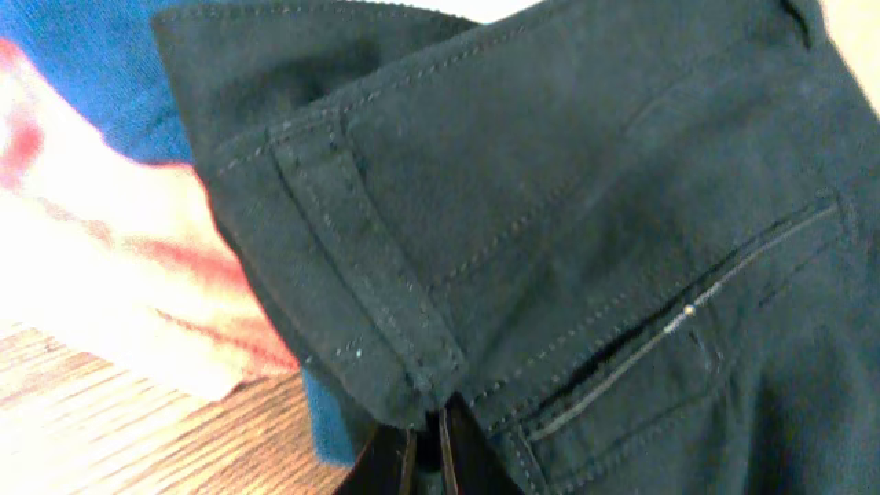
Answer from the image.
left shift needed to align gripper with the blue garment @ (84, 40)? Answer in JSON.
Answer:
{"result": true}
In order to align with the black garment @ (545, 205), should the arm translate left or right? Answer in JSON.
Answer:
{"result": "right"}
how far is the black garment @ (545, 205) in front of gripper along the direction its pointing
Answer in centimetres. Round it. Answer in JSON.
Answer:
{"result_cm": 7}
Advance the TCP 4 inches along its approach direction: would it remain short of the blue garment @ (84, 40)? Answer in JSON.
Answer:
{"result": false}
